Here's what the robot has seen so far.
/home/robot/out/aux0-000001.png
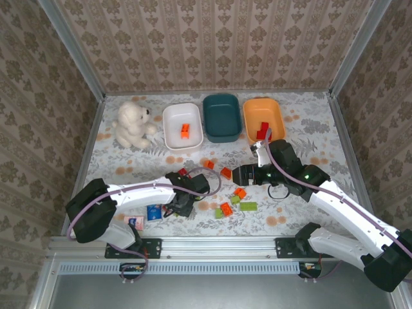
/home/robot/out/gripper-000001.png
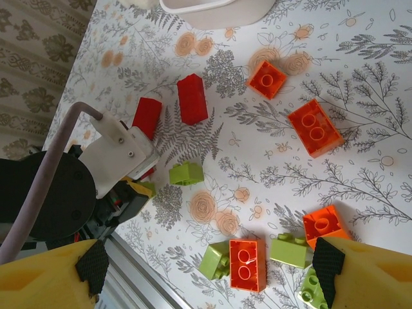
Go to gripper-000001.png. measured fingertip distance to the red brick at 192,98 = 26.9 cm.
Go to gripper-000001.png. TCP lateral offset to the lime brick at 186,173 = 2.5 cm to the left.
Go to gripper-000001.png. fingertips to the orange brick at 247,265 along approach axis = 11.2 cm.
